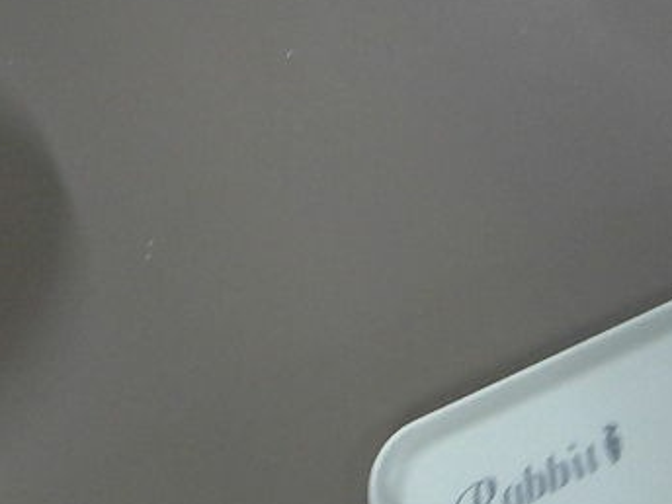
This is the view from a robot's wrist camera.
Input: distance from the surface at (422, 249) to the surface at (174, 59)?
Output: Approx. 0.17 m
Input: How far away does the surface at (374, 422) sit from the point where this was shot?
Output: Approx. 0.42 m
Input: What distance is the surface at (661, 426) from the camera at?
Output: Approx. 0.41 m
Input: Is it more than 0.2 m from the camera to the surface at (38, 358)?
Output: Yep
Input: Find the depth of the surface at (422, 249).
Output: Approx. 0.45 m
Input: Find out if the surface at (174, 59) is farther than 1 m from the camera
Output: Nope
